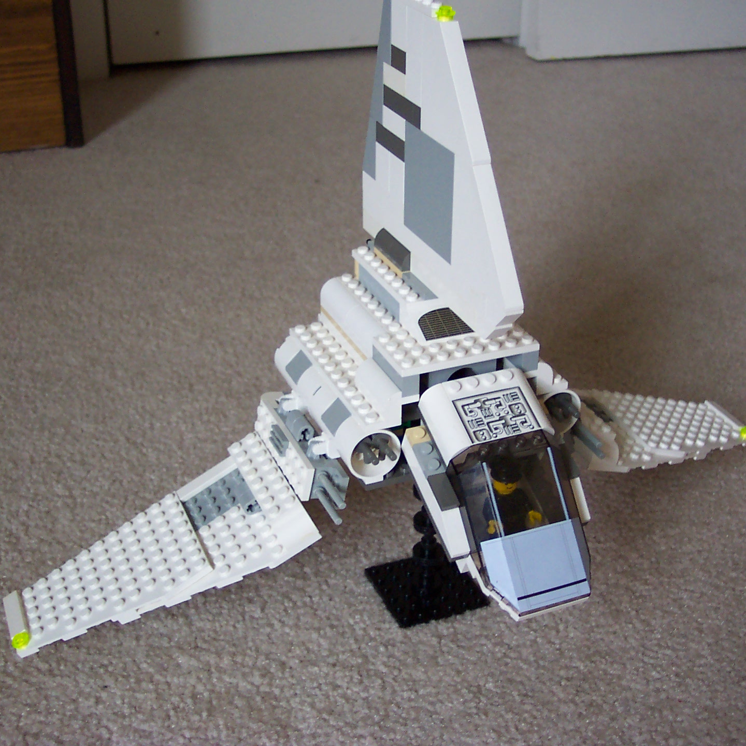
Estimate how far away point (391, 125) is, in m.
0.510
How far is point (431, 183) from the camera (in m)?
0.491
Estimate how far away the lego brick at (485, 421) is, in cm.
48.4
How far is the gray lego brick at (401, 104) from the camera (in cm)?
50.1
